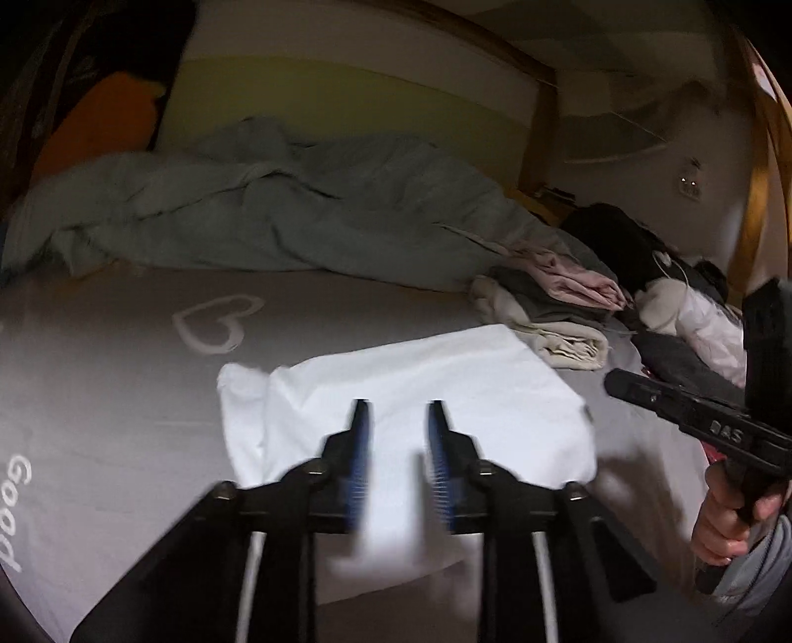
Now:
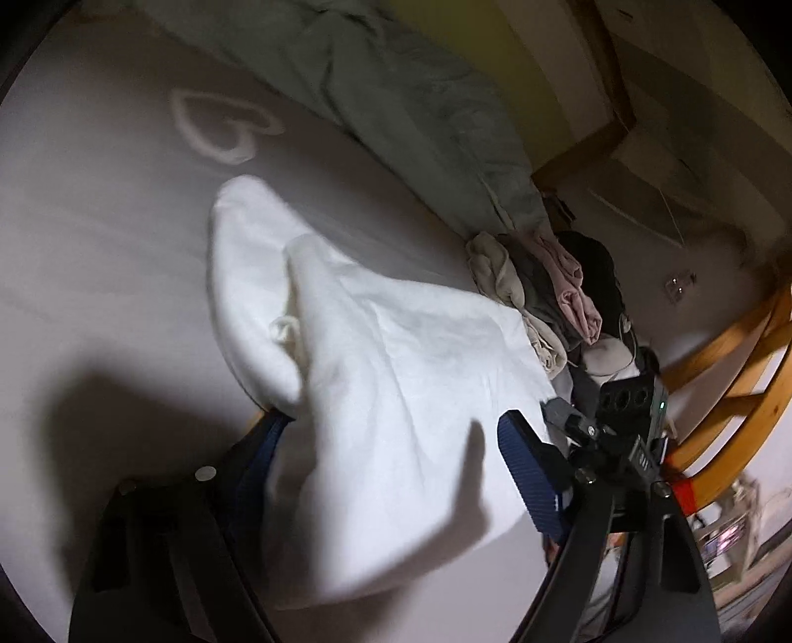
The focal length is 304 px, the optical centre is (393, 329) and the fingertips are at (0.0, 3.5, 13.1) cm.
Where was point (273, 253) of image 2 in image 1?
[256, 402]
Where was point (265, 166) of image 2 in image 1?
[252, 341]
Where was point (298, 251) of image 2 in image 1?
[267, 393]
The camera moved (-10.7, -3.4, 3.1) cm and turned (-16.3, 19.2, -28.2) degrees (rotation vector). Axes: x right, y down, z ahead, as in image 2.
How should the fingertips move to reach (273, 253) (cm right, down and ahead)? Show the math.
In image 1: (256, 402)
Lens distortion: too large to triangulate
Estimated depth ~ 11.4 cm
Right of the camera ~ -4.9 cm
Down from the camera ~ -3.1 cm
From the fingertips = (right, down, depth) - fingertips = (-4.9, -3.1, 11.4) - (0.0, 3.5, 13.1) = (-4.9, -6.6, -1.7) cm
Would closing now pinch that exact spot? no
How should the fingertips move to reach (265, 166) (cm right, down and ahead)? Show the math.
In image 1: (252, 341)
Lens distortion: significant, but it mostly cancels in the depth
Without the rotation = (252, 341) rotated by (16.3, -19.2, 28.2) degrees = (126, 123)
Parallax in x = 126 - 265 = -139 px
Pixels from centre = 126 - 393 = -267 px
Depth = (focal length * move right - pixels from centre * move ahead) / parallax = (304 * (-10.7) - (-267) * 3.1) / (-139) = (-3252.8 - (-827.7)) / (-139) = -2425.1 / (-139) = 17.4 cm
Right of the camera ~ -8.9 cm
Down from the camera ~ -11.2 cm
From the fingertips = (right, down, depth) - fingertips = (-8.9, -11.2, 17.4) - (0.0, 3.5, 13.1) = (-8.9, -14.7, 4.3) cm
Would closing now pinch that exact spot? no
